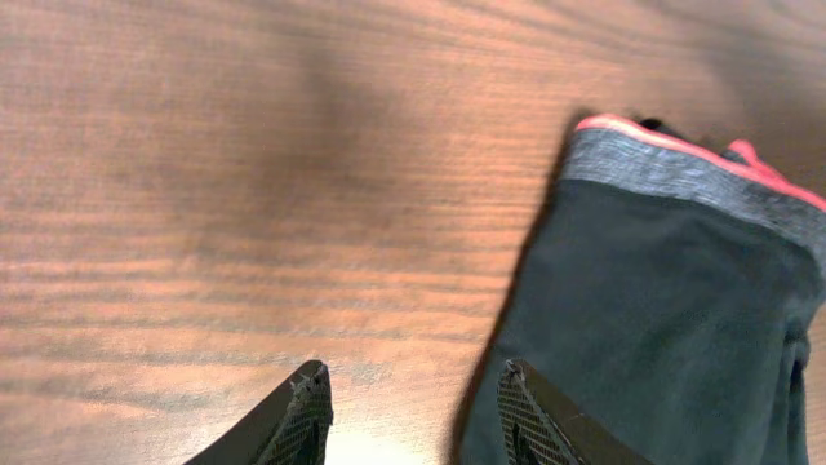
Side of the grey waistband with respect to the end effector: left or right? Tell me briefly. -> Right, no doubt.
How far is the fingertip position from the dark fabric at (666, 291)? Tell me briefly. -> About 23.8 centimeters straight-line.
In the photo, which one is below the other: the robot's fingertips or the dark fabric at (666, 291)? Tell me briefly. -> In the photo, the robot's fingertips are below the dark fabric at (666, 291).
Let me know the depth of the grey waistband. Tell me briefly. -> Close to 26.2 centimeters.
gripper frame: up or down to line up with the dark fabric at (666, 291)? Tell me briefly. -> It's down.
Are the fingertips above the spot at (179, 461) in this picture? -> Yes.
